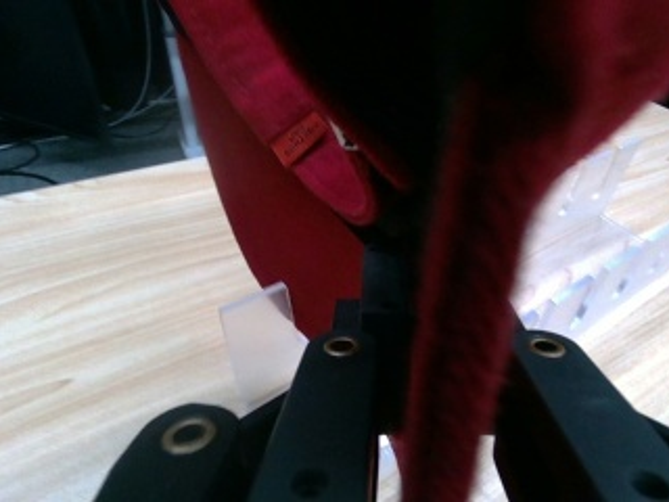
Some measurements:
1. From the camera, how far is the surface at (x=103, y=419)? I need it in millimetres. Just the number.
208
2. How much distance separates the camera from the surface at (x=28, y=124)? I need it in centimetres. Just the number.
153.5
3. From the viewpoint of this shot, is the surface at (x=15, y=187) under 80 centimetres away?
No.
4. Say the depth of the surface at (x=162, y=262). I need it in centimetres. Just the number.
28.4
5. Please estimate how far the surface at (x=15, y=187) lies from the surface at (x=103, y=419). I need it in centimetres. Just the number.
147.7
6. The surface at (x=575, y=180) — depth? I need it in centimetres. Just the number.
27.6
